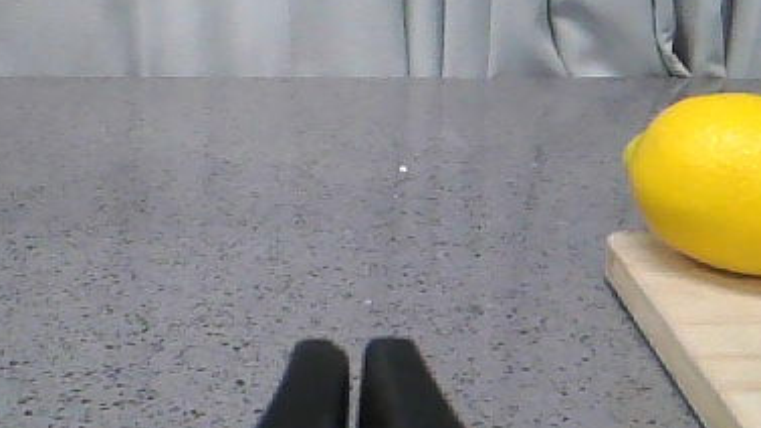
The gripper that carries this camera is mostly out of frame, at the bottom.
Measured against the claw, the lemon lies right.
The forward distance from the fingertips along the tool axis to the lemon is 20.9 cm.
